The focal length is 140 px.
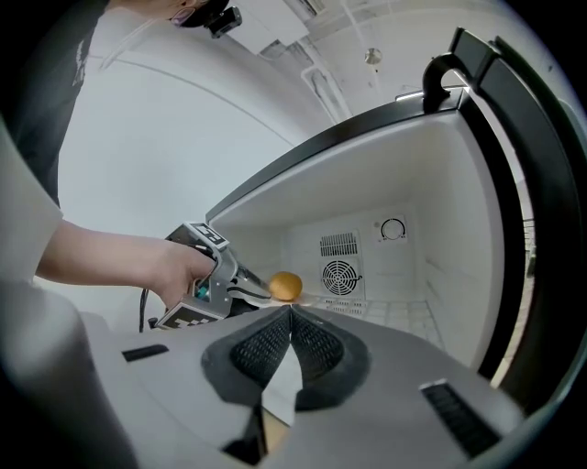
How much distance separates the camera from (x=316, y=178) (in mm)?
121

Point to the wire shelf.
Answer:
(404,316)

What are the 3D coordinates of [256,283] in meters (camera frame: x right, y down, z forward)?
(-0.060, 0.078, 0.209)

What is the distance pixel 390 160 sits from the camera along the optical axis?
3.58 inches

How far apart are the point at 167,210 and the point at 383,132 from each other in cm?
61.1

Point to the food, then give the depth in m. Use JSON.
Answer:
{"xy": [285, 287], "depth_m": 0.248}

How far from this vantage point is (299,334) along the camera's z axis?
86 millimetres

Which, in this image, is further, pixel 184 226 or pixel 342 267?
pixel 342 267

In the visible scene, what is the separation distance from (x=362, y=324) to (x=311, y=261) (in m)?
0.268

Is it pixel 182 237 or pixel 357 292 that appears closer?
pixel 182 237

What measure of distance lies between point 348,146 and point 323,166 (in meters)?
0.026

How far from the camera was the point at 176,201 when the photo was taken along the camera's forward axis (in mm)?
423

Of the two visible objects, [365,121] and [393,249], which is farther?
[393,249]

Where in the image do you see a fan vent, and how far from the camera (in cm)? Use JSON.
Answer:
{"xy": [339, 276], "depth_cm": 28.4}

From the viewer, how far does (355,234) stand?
0.272m

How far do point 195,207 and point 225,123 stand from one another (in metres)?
0.540

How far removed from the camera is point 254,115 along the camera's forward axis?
0.797 metres

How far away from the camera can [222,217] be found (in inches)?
8.76

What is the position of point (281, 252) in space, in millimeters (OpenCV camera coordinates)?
(-37, 51, 391)

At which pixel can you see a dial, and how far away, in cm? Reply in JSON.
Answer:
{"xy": [393, 230], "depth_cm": 22.4}

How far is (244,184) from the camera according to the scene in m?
0.167
